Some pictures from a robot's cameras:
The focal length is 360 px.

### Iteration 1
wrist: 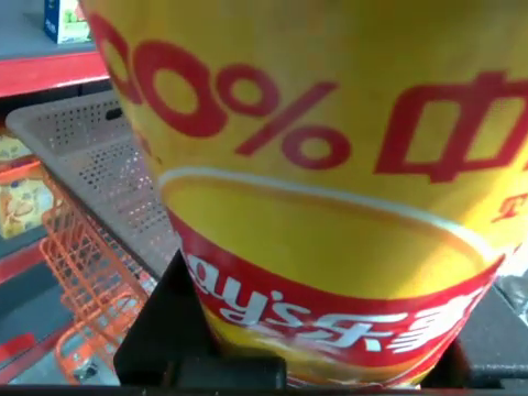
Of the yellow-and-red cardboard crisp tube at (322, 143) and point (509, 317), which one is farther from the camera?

point (509, 317)

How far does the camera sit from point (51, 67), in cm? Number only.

48.3


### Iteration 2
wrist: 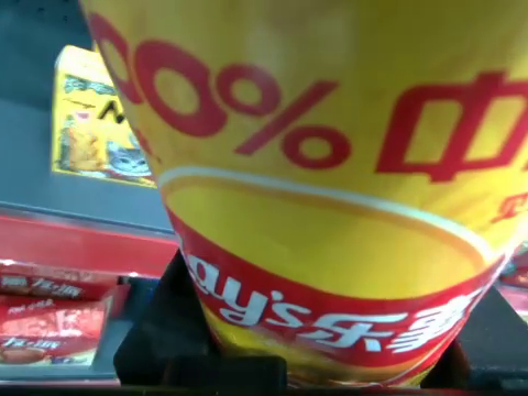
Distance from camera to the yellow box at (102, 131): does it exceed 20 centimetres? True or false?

true

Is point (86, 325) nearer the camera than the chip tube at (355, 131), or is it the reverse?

chip tube at (355, 131)


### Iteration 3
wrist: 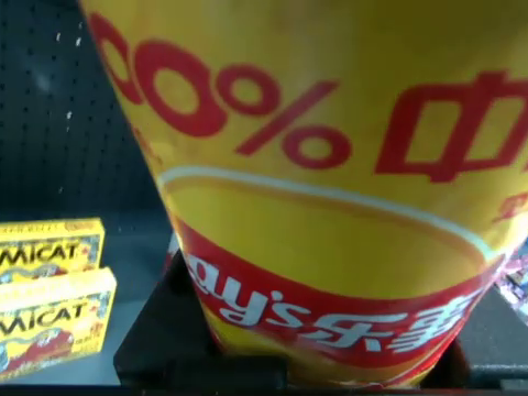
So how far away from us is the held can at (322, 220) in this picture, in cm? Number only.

4.6


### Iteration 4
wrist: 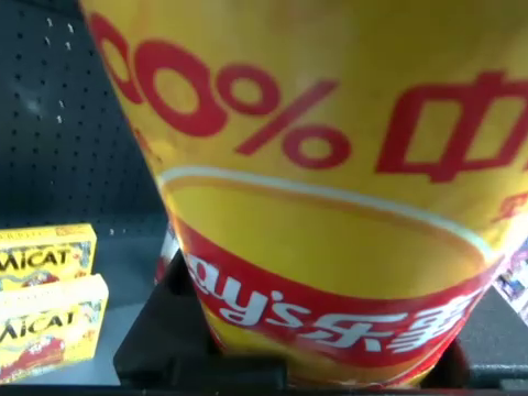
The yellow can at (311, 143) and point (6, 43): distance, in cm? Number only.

52.1

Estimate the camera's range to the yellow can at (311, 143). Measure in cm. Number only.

4.0

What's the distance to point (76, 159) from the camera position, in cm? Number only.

53.6

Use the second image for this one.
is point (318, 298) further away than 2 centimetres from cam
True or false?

true

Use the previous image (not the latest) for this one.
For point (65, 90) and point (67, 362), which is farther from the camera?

point (65, 90)

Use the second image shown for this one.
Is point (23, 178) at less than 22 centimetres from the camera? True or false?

false

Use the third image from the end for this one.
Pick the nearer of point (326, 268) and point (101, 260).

point (326, 268)

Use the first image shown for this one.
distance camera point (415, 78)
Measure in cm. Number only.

3.3

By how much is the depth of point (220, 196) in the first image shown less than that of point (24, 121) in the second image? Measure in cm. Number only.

30.1

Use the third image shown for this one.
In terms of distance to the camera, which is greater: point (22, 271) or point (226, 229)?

point (22, 271)

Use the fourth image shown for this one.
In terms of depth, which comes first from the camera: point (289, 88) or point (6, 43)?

point (289, 88)

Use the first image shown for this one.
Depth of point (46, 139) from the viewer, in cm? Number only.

49.4

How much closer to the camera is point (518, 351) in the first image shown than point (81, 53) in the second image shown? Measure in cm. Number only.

19.6

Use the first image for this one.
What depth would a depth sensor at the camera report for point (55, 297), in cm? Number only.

89.7

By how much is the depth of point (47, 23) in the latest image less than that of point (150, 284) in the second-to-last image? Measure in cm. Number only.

11.5

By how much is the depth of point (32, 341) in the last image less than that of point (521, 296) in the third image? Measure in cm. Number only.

121.1

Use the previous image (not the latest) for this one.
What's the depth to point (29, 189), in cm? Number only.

52.9

